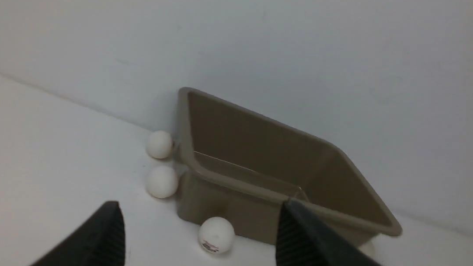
If someone slid the ball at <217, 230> over to the bin at <258, 163>, would it travel up or down in the frame?
Up
The bin at <258, 163> is fixed. To meet it, should the ball go farther from the camera or closer to the camera? Reply with one of those two words.
Farther
Does the ball have a width above 3 cm?
Yes
